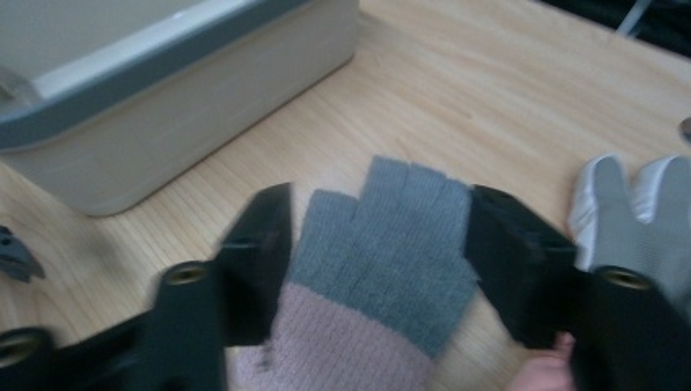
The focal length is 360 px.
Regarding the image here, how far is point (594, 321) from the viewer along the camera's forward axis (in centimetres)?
6.0

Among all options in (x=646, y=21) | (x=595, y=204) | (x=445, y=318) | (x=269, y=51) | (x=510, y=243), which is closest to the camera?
(x=510, y=243)

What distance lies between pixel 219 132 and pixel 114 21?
17.6 centimetres

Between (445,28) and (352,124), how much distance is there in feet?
0.513

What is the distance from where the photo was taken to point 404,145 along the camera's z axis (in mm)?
251

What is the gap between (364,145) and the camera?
251mm

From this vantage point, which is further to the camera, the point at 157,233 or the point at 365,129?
the point at 365,129

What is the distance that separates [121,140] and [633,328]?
0.703 feet

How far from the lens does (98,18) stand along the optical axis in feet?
0.977

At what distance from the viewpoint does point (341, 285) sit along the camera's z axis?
18.2cm

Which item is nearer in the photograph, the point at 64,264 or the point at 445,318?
the point at 445,318

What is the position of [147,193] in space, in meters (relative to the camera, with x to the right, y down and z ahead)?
(-0.125, -0.001, 0.223)

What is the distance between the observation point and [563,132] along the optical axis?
0.258 metres

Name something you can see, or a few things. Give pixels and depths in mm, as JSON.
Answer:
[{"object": "grey knit glove", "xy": [383, 237], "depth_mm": 199}]

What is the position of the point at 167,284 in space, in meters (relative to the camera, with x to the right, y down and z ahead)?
(-0.032, 0.016, 0.064)

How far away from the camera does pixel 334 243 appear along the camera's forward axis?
0.198m

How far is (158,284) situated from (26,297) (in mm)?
193

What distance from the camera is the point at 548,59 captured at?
30.7cm
